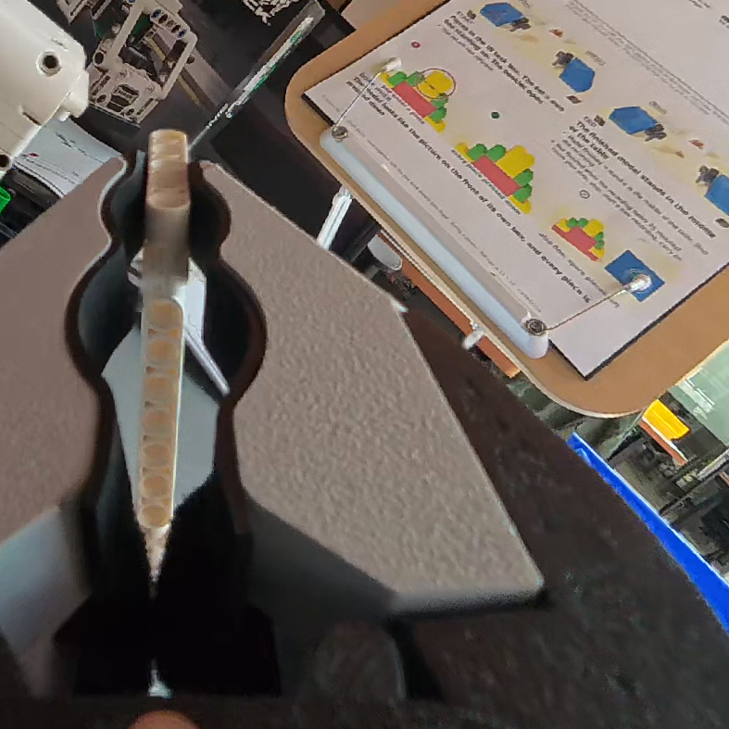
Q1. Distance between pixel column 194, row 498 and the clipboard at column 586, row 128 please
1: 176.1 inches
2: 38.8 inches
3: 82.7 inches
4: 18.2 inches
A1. 4: 18.2 inches

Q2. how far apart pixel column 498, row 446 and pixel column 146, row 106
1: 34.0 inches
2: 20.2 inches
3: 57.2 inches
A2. 2: 20.2 inches

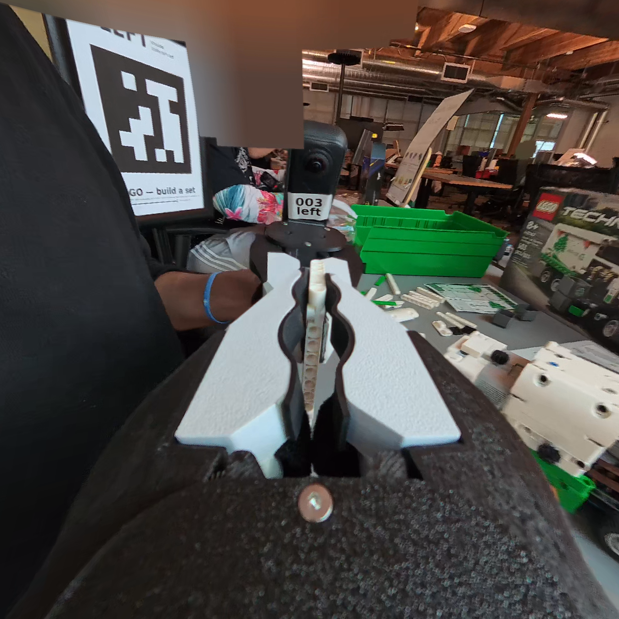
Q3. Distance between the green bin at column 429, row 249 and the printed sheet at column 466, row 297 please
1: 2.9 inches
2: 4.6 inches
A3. 2: 4.6 inches

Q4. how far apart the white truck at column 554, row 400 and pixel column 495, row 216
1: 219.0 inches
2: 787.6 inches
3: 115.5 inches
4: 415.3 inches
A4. 1: 219.0 inches

